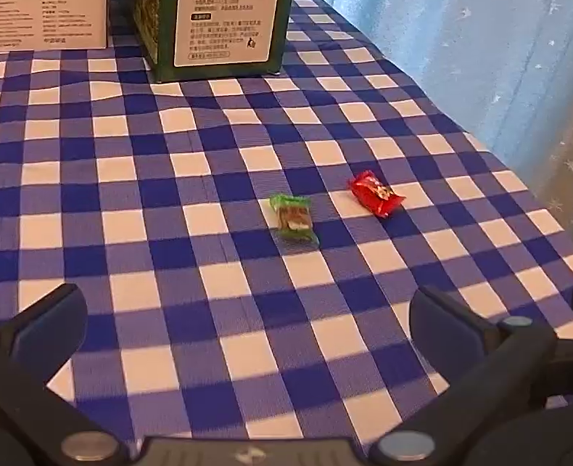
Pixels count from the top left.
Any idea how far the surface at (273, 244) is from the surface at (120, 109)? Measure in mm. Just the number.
185
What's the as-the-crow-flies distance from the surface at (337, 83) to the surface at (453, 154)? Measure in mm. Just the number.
141
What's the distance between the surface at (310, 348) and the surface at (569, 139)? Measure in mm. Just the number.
1056
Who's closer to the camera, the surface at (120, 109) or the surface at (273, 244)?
surface at (273, 244)
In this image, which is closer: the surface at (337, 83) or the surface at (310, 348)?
surface at (310, 348)
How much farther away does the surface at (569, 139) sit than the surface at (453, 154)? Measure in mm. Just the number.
632
